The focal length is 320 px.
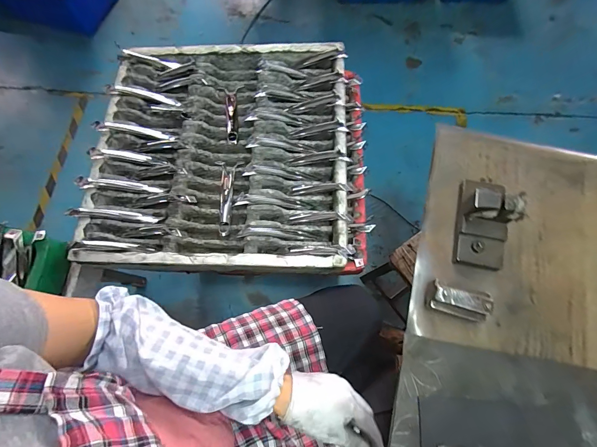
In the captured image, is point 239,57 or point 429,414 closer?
point 429,414

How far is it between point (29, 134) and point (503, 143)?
186.0cm

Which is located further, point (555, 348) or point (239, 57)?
point (239, 57)

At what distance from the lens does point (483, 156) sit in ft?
1.735

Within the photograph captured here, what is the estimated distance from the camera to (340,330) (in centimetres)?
55.3

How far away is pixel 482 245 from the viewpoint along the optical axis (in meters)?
0.451

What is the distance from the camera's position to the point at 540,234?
1.582ft

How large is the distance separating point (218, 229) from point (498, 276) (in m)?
0.509

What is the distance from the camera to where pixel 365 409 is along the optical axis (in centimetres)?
39.2

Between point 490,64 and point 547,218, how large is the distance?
1.505m

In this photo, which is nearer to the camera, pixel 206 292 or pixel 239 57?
pixel 239 57

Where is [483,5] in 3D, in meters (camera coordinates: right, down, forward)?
(0.940, -1.106, 1.632)

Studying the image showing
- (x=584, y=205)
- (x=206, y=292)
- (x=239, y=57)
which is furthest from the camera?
(x=206, y=292)

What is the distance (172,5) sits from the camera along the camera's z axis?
1.670 m

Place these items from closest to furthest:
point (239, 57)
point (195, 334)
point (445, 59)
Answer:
point (195, 334)
point (239, 57)
point (445, 59)

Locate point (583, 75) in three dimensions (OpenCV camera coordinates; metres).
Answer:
(1.322, -0.686, 1.495)

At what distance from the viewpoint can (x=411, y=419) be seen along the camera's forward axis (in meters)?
0.414

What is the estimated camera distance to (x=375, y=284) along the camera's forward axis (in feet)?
3.720

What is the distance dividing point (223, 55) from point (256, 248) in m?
0.501

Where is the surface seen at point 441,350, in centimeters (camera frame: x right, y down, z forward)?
(19.6, 17.4, 44.0)

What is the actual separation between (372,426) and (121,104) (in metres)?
0.814

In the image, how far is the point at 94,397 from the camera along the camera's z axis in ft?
0.814

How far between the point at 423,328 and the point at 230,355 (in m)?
0.265
